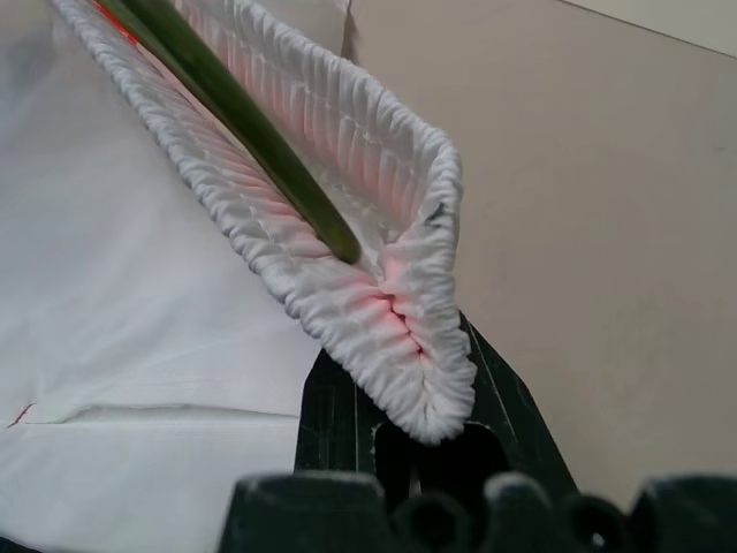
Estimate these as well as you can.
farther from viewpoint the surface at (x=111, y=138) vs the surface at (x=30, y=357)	the surface at (x=111, y=138)
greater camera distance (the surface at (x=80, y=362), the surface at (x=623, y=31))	the surface at (x=623, y=31)
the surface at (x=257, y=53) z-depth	101 mm
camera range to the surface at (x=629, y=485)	133 mm
